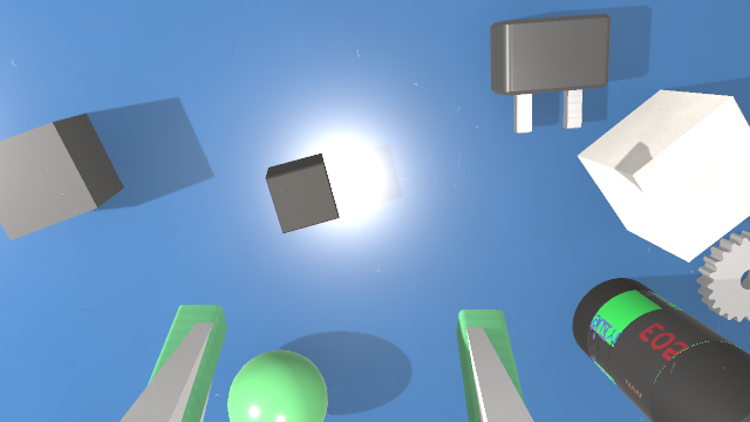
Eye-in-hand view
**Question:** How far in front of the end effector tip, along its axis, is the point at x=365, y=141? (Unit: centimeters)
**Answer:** Estimated 13.2 cm.

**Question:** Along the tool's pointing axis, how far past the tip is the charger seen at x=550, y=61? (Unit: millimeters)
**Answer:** 134 mm in the pointing direction.

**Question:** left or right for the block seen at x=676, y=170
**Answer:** Right for the block seen at x=676, y=170.

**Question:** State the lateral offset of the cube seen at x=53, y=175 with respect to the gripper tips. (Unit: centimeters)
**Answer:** Looks like 10.7 cm left.

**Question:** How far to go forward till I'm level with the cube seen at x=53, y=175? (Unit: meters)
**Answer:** The cube seen at x=53, y=175: 0.084 m.

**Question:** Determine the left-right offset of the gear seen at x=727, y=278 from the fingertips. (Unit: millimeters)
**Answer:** It comes to 177 mm right.

